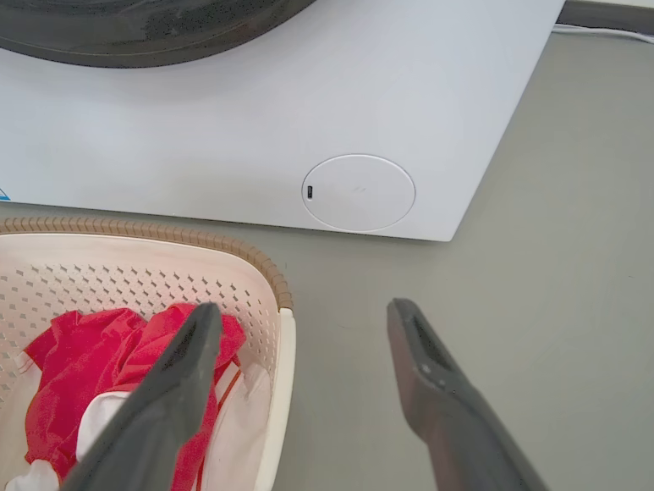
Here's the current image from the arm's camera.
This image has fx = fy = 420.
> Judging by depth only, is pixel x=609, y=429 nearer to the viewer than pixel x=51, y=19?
no
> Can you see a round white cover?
yes
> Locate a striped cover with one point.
striped cover not visible
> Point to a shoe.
not in the image
